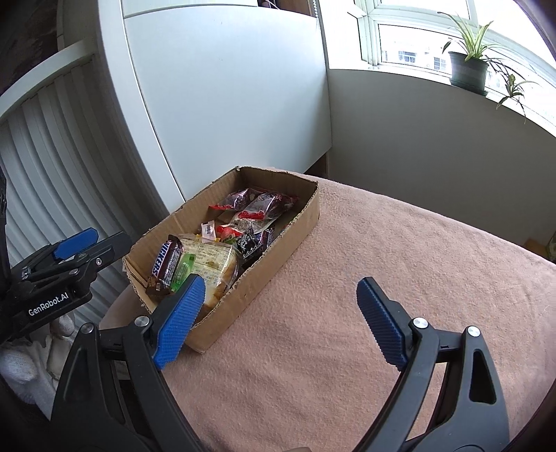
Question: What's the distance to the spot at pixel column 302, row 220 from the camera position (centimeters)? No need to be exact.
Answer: 26

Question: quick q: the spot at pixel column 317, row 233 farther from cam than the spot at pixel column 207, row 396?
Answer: yes

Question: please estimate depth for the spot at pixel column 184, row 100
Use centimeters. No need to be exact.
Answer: 28

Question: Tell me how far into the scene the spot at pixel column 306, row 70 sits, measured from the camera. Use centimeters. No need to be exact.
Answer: 51

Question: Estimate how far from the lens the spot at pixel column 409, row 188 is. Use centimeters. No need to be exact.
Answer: 68

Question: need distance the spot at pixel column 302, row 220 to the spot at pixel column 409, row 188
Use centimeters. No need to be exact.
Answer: 63

